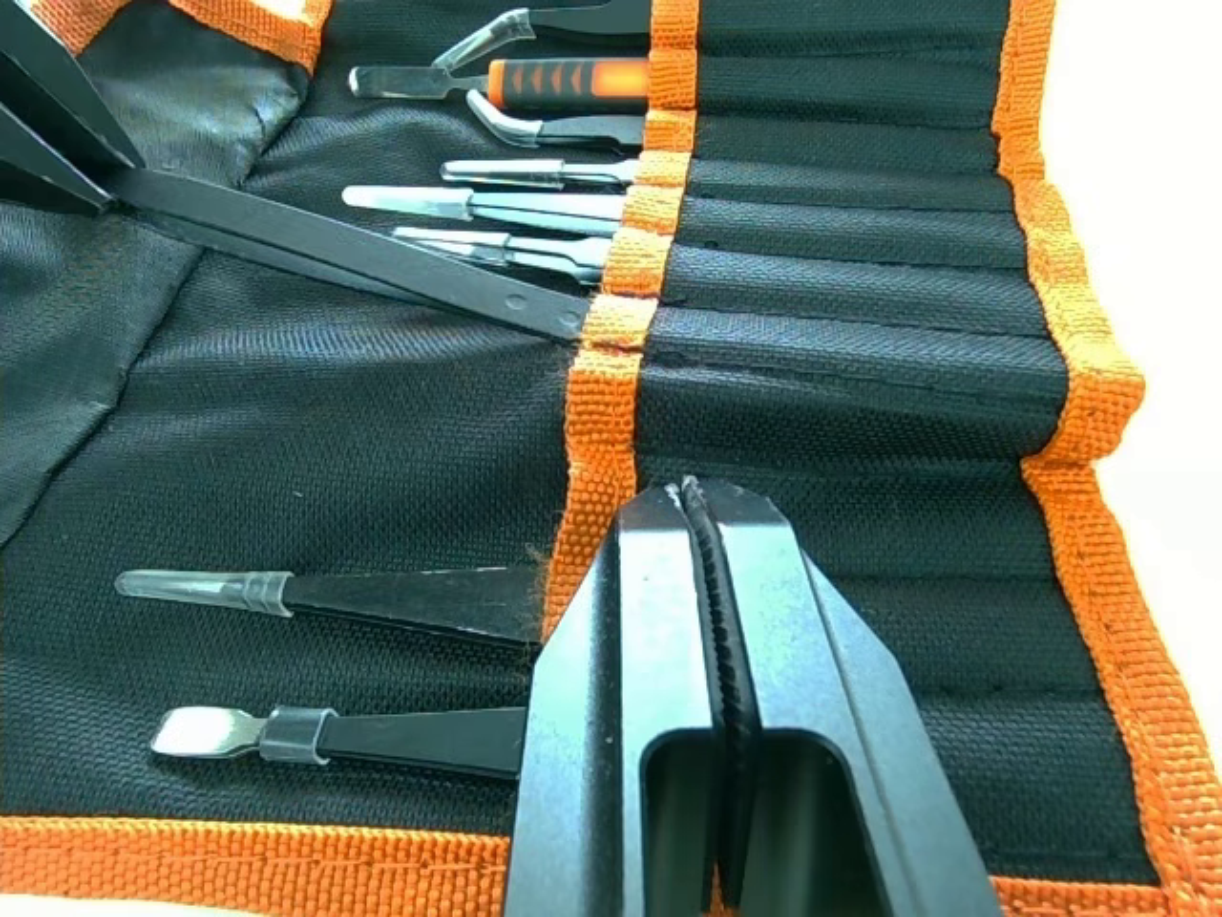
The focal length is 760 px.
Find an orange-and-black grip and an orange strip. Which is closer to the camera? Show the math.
Orange-and-black grip: at (575, 85), depth ≈ 15.5 cm
Orange strip: at (1177, 791), depth ≈ 8.2 cm
Compare the depths: 8.2 < 15.5
Answer: orange strip
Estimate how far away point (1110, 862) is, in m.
0.079
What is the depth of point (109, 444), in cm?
12.1
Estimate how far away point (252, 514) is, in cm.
11.6
